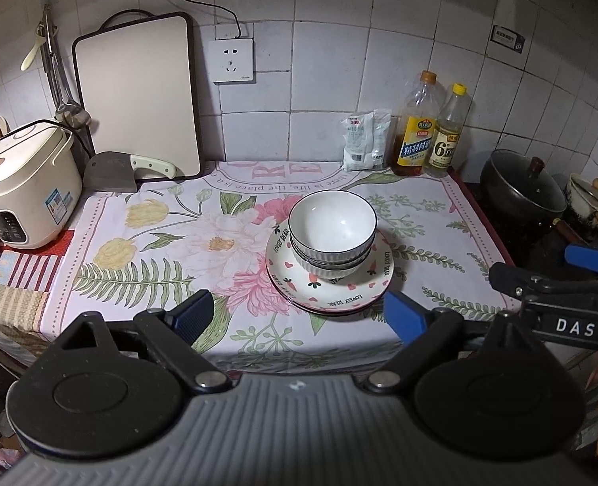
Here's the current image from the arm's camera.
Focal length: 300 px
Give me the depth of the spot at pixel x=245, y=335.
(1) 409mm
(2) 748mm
1

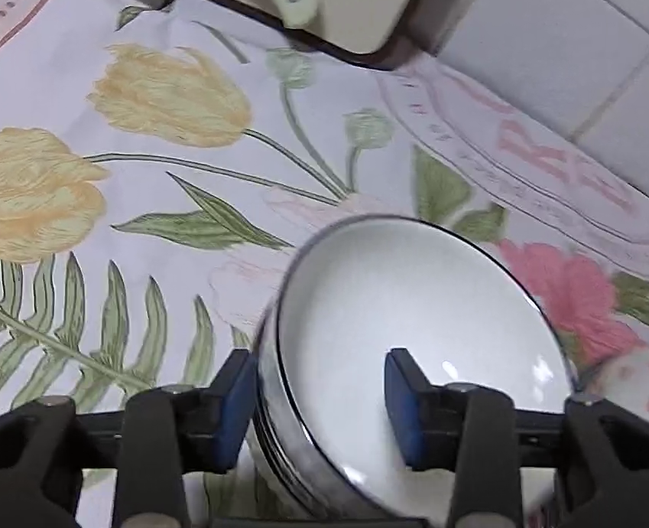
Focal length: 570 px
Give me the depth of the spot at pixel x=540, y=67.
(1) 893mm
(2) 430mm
2

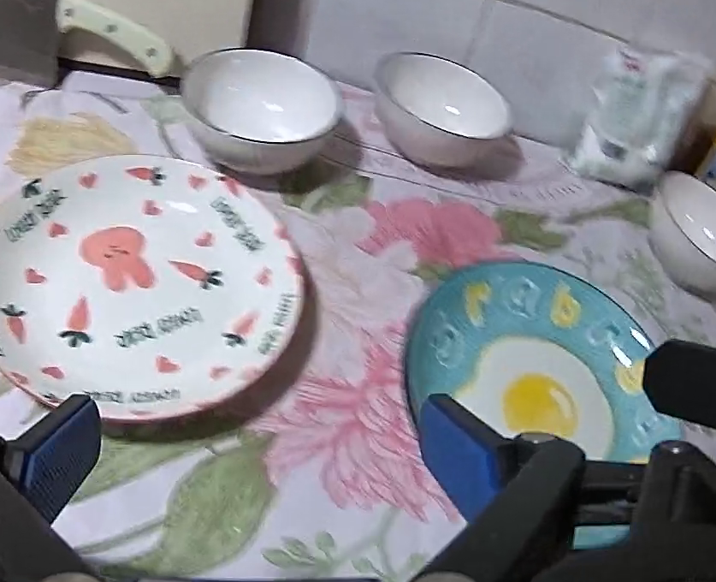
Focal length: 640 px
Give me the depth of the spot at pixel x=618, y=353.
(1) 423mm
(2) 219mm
1

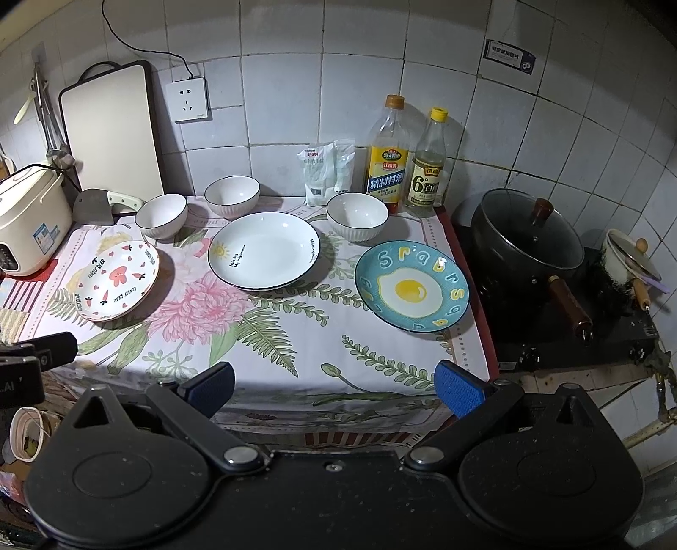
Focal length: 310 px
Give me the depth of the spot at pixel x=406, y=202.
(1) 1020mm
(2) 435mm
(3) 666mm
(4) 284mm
3

